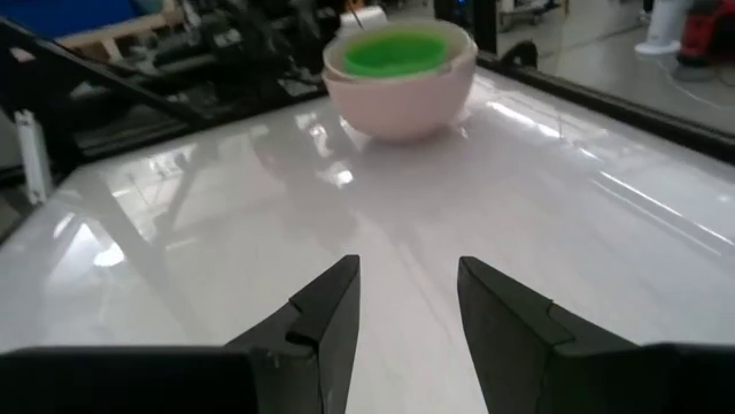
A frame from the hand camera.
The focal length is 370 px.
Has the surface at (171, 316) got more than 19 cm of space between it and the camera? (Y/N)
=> Y
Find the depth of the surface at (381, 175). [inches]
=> 15.6 in
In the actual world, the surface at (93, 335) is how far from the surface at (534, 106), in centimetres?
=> 51.9 cm
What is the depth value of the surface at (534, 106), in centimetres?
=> 48.0 cm
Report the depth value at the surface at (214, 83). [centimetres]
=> 74.1 cm
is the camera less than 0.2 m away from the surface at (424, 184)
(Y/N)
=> N
